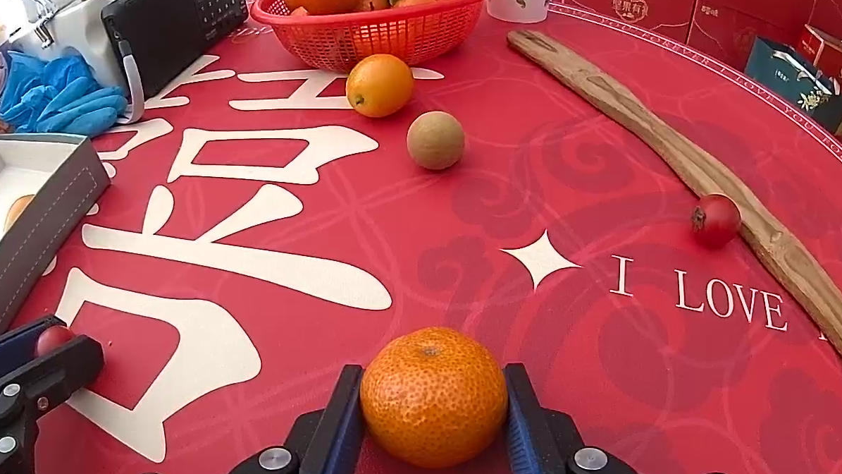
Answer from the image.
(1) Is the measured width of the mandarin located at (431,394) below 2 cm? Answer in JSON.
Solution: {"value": false}
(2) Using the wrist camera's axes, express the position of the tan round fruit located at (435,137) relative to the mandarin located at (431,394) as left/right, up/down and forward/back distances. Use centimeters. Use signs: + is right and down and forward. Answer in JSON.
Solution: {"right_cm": 0.1, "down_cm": -8.1, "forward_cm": 8.1}
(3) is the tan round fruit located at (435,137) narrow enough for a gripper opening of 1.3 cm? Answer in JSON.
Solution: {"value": false}
